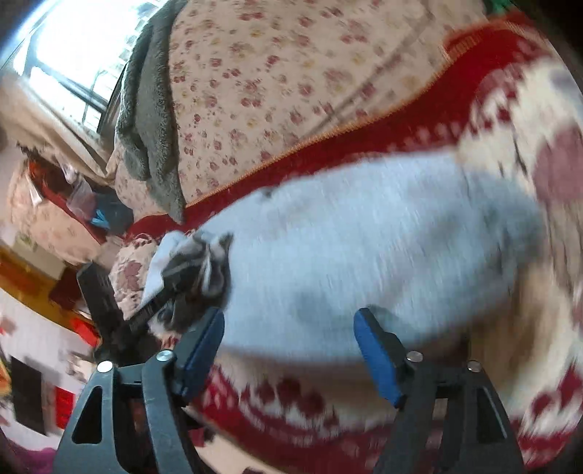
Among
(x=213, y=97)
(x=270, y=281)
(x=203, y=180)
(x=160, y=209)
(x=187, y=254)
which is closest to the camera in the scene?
(x=270, y=281)

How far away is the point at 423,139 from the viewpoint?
25.7 cm

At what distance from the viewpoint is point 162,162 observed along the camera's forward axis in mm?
563

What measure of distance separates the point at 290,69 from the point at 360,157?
23.9cm

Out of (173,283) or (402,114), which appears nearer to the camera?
(173,283)

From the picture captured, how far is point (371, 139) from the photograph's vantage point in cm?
32.4

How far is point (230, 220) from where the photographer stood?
0.33 metres

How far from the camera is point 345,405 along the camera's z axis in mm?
152

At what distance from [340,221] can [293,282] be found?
0.226 feet

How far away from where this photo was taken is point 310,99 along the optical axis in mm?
352

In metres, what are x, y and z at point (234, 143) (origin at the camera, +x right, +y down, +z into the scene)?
(-0.128, -0.254, 0.476)

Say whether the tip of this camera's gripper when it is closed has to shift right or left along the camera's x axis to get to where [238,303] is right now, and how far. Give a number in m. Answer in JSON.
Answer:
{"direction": "left", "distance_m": 0.056}

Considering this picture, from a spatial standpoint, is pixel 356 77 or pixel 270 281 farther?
pixel 356 77

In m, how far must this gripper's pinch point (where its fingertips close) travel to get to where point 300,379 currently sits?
0.10

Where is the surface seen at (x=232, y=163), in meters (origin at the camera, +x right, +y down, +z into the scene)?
(-0.137, -0.214, 0.508)

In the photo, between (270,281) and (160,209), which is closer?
(270,281)

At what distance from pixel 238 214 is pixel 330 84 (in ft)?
0.96

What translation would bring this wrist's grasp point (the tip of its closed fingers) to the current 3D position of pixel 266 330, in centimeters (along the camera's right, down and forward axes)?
(-2.1, 3.7, 7.1)

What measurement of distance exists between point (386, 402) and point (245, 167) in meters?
0.52

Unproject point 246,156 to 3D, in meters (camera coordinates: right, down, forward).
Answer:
(-0.097, -0.221, 0.482)

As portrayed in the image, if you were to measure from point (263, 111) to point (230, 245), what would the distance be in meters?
0.31

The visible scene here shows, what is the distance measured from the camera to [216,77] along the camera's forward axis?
388 mm

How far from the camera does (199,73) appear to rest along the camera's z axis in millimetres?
387

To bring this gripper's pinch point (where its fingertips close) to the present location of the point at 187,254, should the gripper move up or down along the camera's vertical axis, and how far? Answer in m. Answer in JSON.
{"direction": "up", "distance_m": 0.032}

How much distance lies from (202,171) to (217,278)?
0.42 m

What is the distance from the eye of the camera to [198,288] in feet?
0.85

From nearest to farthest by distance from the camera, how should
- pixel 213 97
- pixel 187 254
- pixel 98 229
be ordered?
pixel 187 254
pixel 213 97
pixel 98 229
